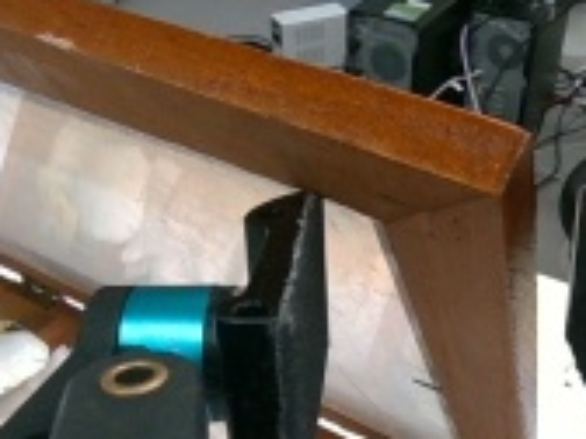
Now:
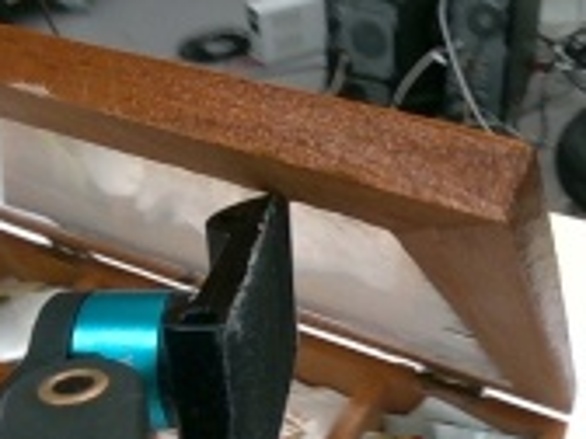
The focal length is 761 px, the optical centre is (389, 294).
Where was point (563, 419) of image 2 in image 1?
out of view
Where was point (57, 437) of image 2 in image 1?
on the gripper
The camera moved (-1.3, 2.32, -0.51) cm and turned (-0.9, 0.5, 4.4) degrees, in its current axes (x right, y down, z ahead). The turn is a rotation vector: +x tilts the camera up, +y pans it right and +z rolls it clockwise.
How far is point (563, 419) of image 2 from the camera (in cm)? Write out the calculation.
Match in image 1: out of view, so can't triangulate
Depth ≈ 24.8 cm
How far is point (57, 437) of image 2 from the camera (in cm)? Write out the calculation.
Match in image 1: it moves with the camera, so can't triangulate
Depth ≈ 6.6 cm
